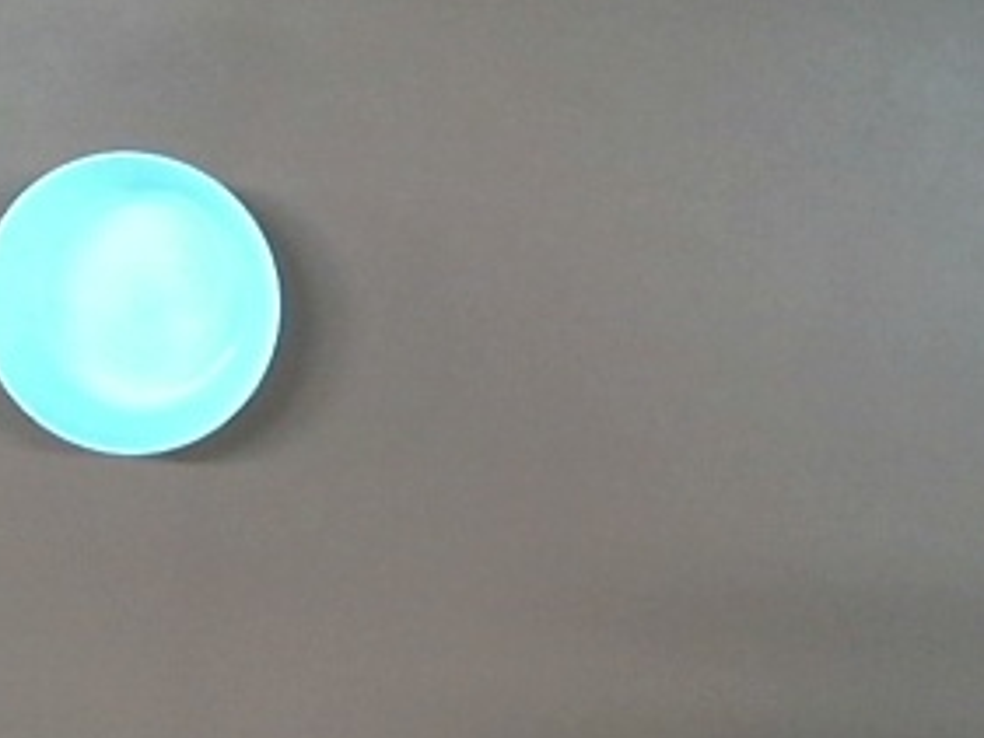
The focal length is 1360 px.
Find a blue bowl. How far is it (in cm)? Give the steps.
Position in the image: (131, 302)
Opposite edges: (21, 195), (236, 411)
Size in the image = sqrt((236 - 21)^2 + (411 - 195)^2) = 305 px
True size ≈ 12.3 cm
Depth = focal length * true size / size in the image = 1360 * 12.3 / 305 = 54.8 cm
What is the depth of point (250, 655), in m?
0.602
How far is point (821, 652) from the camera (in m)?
0.595
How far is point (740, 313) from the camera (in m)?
0.575
